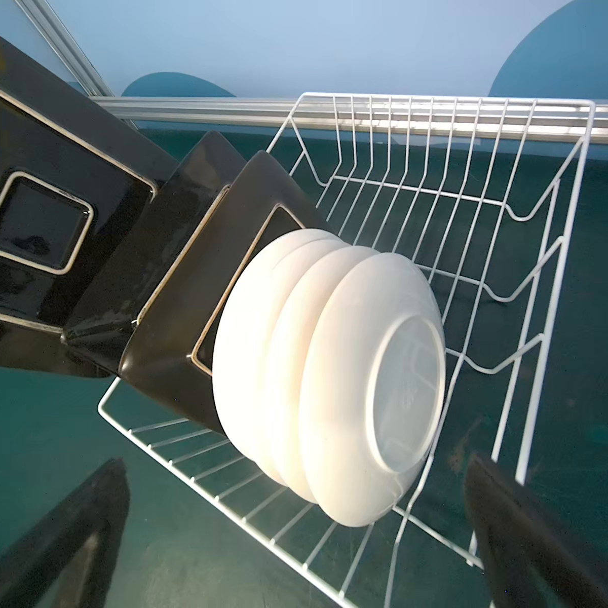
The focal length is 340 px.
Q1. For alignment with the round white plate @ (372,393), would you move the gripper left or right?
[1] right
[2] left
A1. 1

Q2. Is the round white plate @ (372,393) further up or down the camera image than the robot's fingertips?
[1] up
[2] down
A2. 1

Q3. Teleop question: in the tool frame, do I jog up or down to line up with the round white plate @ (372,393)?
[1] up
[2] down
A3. 2

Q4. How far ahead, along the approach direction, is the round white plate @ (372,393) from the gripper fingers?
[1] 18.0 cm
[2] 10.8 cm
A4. 2

